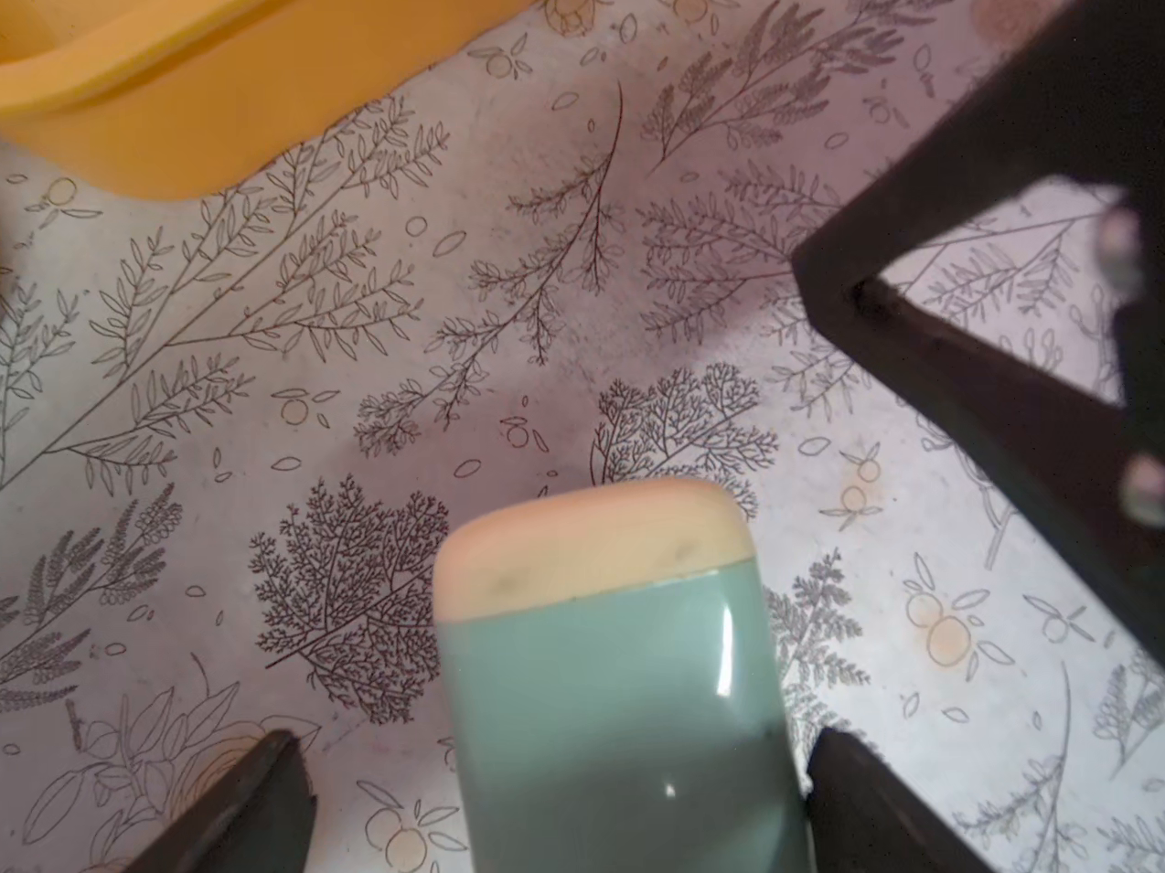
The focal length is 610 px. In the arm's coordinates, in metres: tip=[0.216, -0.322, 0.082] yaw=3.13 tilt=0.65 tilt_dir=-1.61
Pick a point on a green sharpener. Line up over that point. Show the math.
Green sharpener: at (613, 718)
Where the gripper would land: (564, 749)
Gap right in the picture ≈ 0.006 m
Gap up in the picture ≈ 0.008 m
Picture right, in the arm's axes = (cos(yaw), sin(yaw)) = (cos(3.13), sin(3.13)) = (-1.000, 0.012)
Picture up, in the arm's axes = (-sin(yaw), cos(yaw)) = (-0.012, -1.000)
Move = gap right × picture right + gap up × picture up = 0.006 × (-1.000, 0.012) + 0.008 × (-0.012, -1.000) = (-0.006, -0.008) m
New position = tip + move = (0.216, -0.322) + (-0.006, -0.008) = (0.210, -0.330) m
Length of the move = √((-0.006)² + (-0.008)²) = 0.010 m
Lined up before the move (within 0.02 m)? 0.010 < 0.02, so yes
